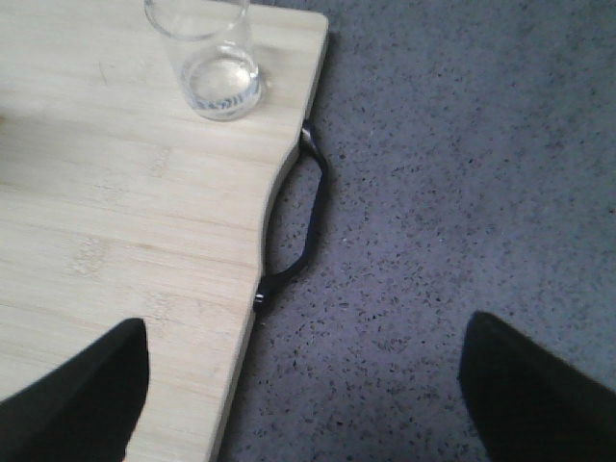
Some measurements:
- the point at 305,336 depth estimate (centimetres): 22.7
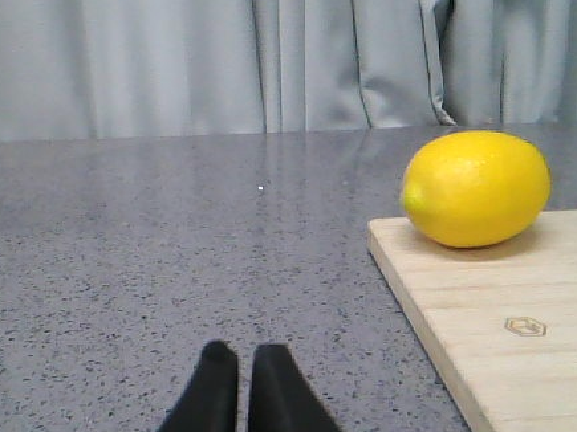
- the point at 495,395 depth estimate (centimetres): 25.1
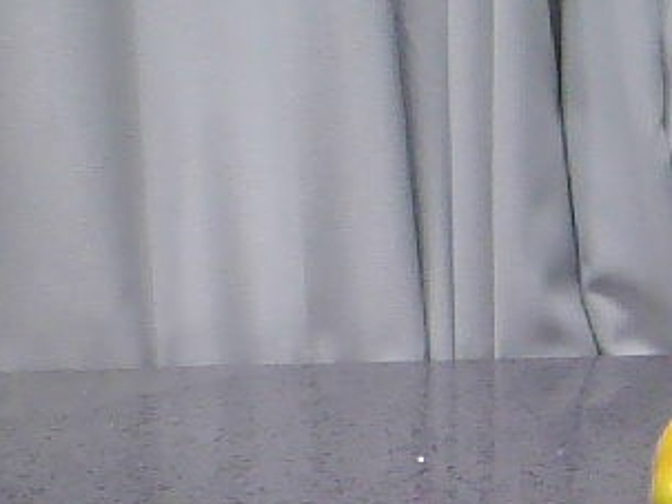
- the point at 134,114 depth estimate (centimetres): 74.4
